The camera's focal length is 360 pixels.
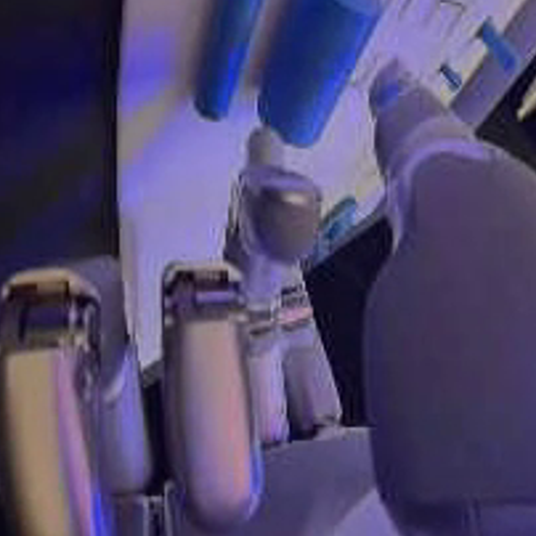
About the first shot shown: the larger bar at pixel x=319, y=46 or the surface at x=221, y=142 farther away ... The surface at x=221, y=142.
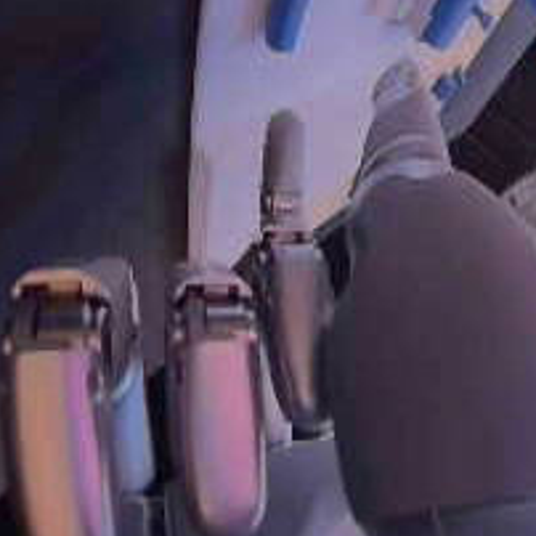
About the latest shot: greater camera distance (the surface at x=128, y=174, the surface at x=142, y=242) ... The surface at x=142, y=242.
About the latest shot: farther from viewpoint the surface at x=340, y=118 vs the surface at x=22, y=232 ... The surface at x=340, y=118.
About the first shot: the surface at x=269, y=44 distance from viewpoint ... 13.5 cm.
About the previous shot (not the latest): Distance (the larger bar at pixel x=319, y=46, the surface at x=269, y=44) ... 2.9 cm.
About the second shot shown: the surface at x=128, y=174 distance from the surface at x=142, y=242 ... 4.8 cm.
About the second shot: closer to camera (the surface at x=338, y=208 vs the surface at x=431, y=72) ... The surface at x=431, y=72.
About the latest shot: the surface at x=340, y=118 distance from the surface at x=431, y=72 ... 11.9 cm.
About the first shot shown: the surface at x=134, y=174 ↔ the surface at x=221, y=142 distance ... 4.4 cm.
